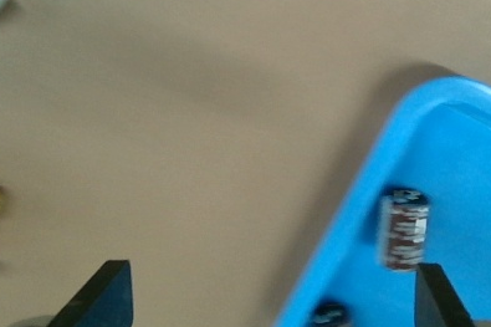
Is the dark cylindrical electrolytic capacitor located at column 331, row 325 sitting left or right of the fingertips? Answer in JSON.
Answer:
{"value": "right"}
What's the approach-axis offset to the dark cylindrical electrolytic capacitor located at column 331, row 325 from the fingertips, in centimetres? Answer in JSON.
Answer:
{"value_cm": 14.7}
